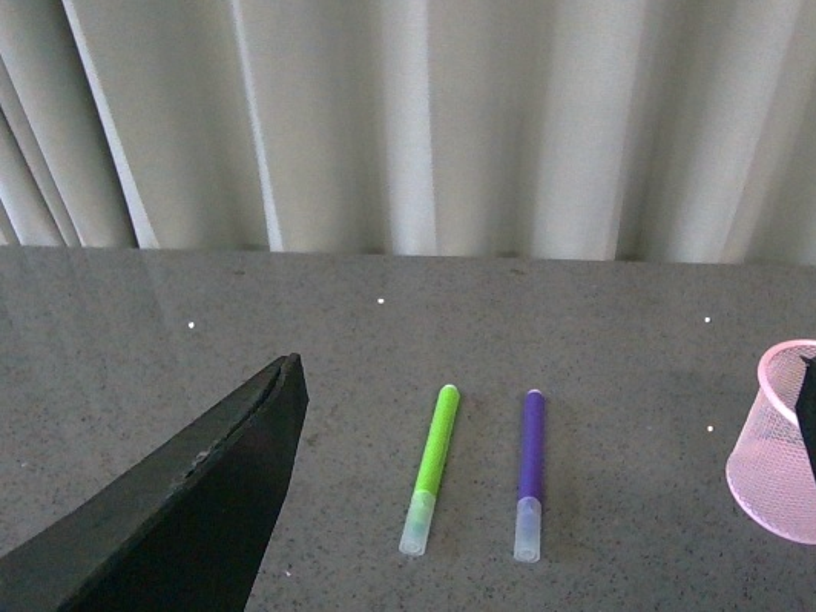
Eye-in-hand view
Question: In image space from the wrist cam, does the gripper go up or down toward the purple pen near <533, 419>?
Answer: I'd say down.

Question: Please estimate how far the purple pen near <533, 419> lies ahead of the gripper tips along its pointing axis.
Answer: The purple pen near <533, 419> is 25.0 centimeters ahead.

